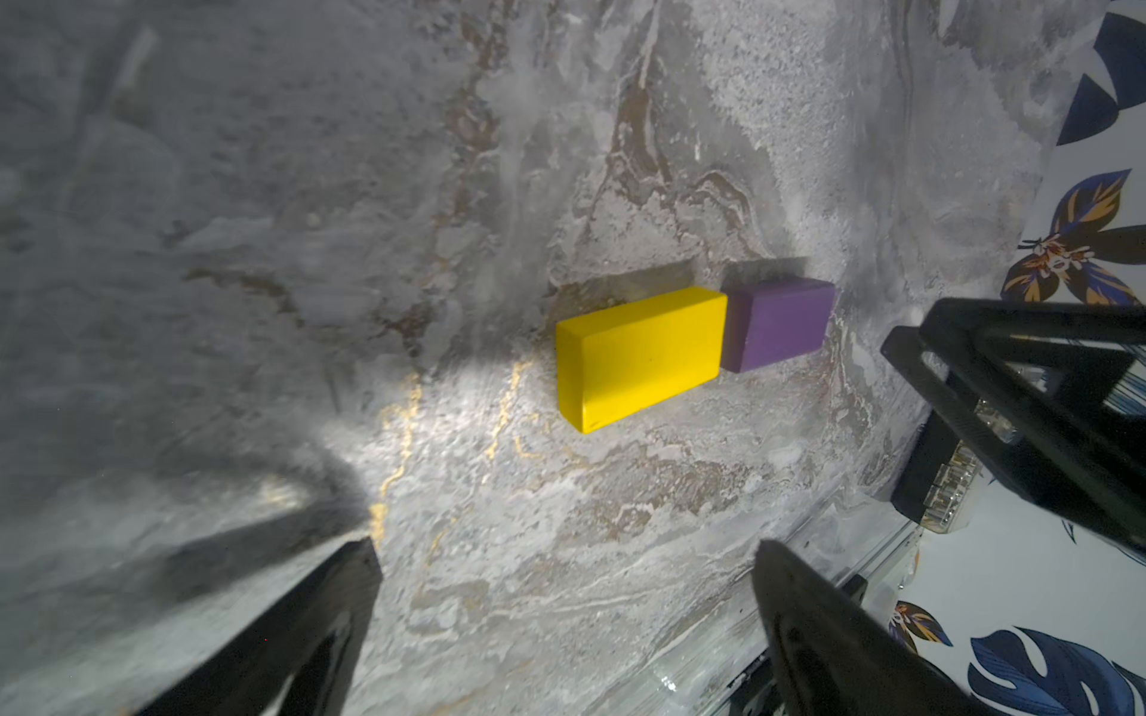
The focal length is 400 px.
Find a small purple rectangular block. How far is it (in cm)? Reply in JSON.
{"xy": [782, 311], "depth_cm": 15.6}
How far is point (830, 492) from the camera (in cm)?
29.1
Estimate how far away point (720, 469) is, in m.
0.20
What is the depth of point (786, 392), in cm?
21.0
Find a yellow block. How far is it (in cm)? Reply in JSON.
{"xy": [638, 351], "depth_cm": 12.0}
